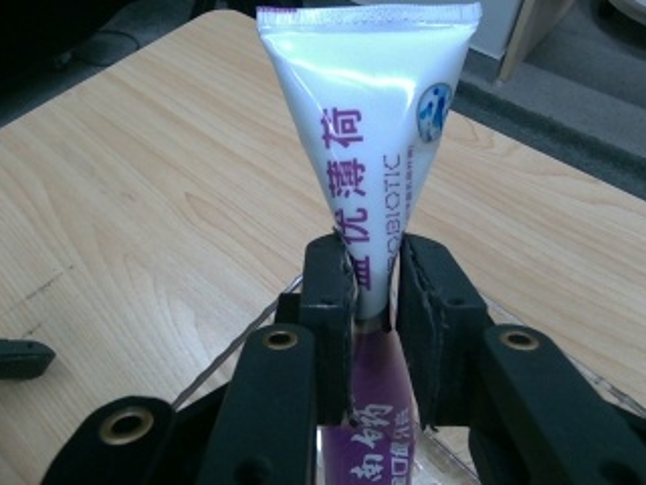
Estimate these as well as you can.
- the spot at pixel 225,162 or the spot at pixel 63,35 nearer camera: spot at pixel 225,162
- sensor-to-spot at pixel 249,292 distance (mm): 250
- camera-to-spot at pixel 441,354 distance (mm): 75
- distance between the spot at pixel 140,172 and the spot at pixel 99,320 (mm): 110
